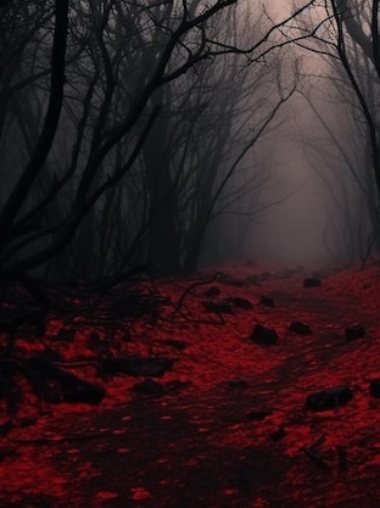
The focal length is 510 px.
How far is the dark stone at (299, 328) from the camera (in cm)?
684.2
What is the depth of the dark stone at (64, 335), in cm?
498.8
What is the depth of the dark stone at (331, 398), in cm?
354.5
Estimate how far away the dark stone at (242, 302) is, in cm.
841.4
